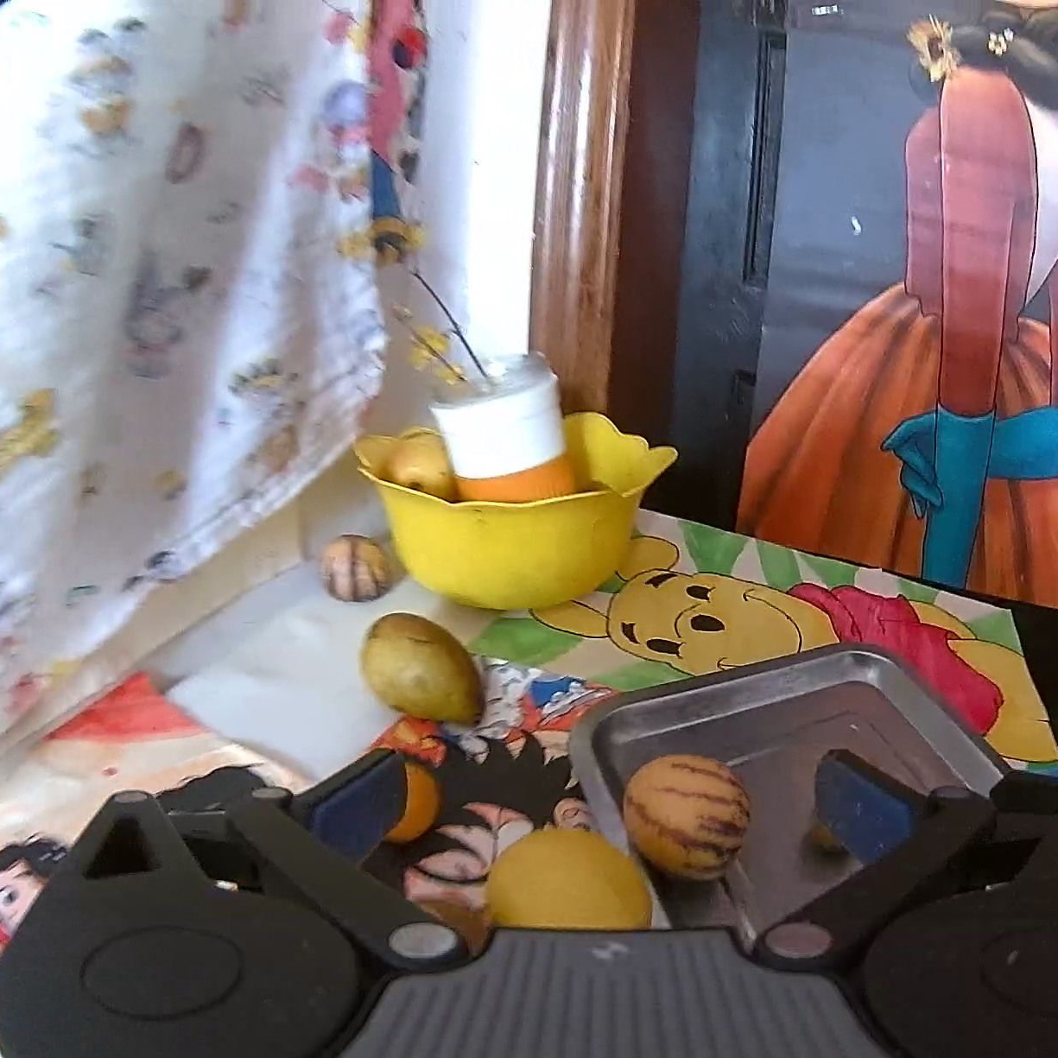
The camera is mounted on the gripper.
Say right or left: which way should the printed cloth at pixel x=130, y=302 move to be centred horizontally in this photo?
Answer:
right
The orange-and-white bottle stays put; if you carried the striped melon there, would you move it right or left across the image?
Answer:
left
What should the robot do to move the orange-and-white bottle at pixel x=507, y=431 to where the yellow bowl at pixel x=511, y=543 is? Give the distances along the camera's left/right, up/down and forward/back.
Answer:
right 5 mm, down 70 mm, back 5 mm
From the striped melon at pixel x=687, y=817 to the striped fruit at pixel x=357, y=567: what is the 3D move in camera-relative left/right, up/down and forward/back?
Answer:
left 203 mm, up 104 mm, forward 191 mm
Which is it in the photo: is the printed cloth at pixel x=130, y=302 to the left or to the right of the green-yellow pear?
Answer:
left
